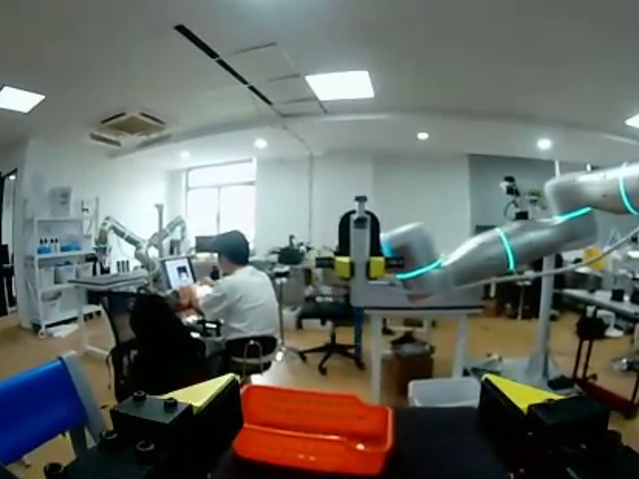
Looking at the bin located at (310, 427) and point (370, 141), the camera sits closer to the bin located at (310, 427).
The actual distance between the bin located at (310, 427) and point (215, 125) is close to four hundred twenty-one centimetres.
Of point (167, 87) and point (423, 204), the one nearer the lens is point (167, 87).
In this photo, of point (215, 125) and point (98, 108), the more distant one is point (215, 125).
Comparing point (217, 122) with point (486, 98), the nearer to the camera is point (486, 98).
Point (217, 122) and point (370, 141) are two hundred twenty centimetres apart.
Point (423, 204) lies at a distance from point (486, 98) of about two hundred thirty-seven centimetres.
